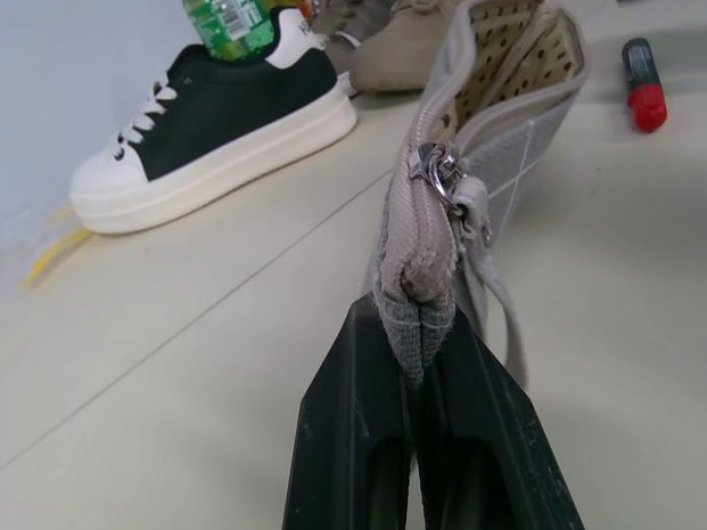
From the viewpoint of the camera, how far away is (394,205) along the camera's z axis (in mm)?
78

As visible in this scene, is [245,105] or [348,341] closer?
[348,341]

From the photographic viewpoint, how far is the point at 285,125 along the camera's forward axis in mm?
367

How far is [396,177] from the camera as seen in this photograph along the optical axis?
84 mm

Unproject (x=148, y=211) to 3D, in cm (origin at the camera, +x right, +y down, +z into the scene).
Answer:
(-16.6, -4.4, 36.4)

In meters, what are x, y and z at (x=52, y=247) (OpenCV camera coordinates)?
(-0.264, -0.015, 0.392)

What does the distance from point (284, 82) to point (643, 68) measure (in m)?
0.25

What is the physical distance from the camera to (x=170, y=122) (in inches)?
13.90

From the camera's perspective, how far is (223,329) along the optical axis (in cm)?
23.3

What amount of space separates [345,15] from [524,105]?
1.337 feet

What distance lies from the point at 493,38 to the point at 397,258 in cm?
12.5

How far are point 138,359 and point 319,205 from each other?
14.8 cm

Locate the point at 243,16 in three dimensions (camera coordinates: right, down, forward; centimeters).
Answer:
(-8.5, -19.1, 34.2)

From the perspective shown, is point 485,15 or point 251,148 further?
point 251,148

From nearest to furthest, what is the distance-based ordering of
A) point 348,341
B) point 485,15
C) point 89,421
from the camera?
point 348,341
point 485,15
point 89,421

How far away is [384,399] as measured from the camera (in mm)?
62

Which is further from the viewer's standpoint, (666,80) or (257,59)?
(257,59)

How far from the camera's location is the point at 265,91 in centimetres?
35.5

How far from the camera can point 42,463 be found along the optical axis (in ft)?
0.65

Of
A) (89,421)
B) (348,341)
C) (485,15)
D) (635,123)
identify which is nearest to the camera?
(348,341)

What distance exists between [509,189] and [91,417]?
21.1 cm

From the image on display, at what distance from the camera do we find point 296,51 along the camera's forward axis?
35.5cm

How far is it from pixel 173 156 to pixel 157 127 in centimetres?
2.6
